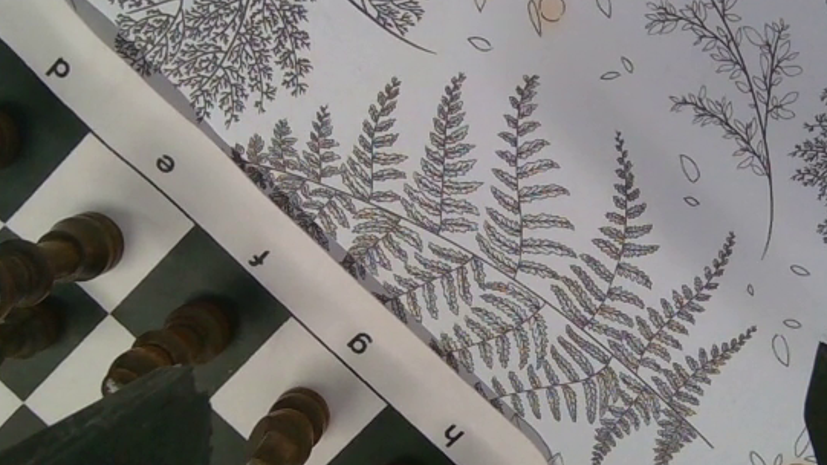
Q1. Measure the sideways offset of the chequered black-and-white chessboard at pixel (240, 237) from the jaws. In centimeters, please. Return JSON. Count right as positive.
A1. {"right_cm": -7.9}

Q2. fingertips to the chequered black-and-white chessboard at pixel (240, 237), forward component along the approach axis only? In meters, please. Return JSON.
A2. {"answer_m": 0.083}

